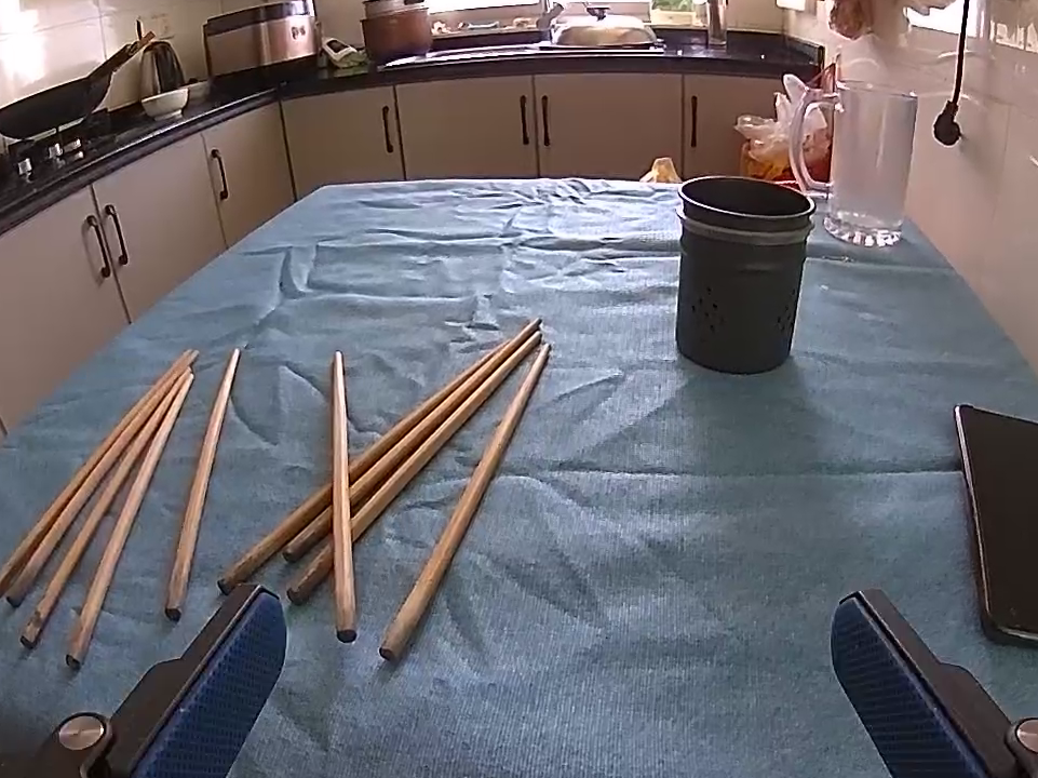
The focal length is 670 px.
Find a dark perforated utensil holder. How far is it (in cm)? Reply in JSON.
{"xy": [744, 281], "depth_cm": 35.5}
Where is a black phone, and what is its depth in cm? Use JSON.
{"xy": [1036, 519], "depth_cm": 25.5}
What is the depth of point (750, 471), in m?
0.31
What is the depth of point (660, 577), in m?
0.26
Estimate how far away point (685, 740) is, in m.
0.20
